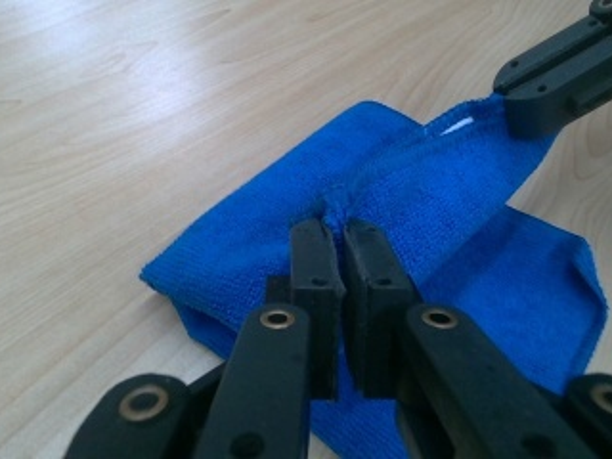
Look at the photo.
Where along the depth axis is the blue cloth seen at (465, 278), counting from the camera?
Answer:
Approx. 7.7 inches
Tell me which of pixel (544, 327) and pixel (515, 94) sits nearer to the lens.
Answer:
Pixel (515, 94)
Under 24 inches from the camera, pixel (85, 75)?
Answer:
Yes
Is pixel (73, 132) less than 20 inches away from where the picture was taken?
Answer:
Yes
